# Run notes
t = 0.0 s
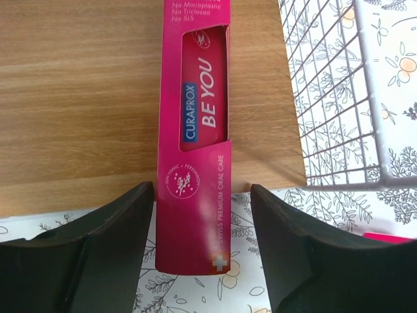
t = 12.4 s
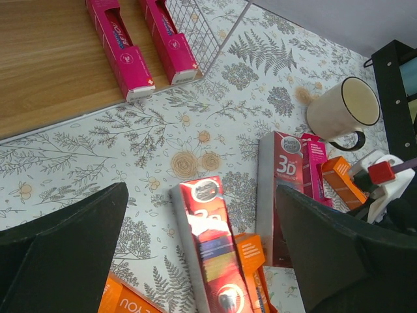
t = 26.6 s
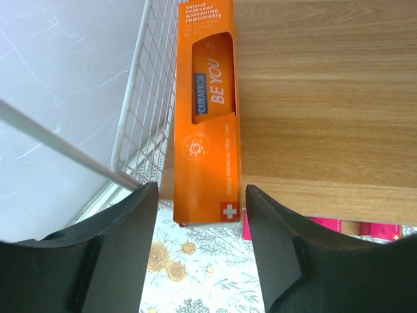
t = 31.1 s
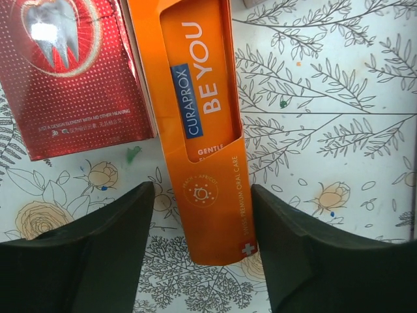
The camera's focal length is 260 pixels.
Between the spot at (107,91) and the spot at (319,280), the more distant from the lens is the spot at (107,91).
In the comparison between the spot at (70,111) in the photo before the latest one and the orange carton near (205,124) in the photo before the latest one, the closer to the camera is the orange carton near (205,124) in the photo before the latest one.
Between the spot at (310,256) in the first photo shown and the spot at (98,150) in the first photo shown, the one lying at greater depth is the spot at (98,150) in the first photo shown.
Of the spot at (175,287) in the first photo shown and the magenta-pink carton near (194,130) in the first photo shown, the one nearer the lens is the magenta-pink carton near (194,130) in the first photo shown.
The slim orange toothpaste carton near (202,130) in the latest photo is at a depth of 11.2cm.
